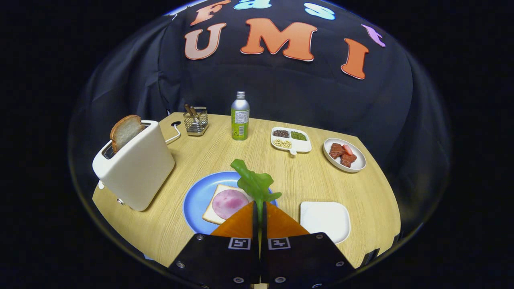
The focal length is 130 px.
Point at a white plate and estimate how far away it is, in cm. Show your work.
Location: (300, 145)
Opposite edges: (270, 138), (310, 144)
Size in pixels = √((310 − 270)² + (144 − 138)²) = 40 px
True size ≈ 16.2 cm
Depth = focal length × true size / size in pixels = 130 × 16.2 / 40 = 52.6 cm
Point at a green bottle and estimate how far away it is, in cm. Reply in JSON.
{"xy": [239, 104], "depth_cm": 40.6}
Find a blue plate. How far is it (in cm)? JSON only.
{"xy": [198, 195], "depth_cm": 25.8}
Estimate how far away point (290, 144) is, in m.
0.48
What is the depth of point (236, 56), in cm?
51.2
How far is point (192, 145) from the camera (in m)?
0.44
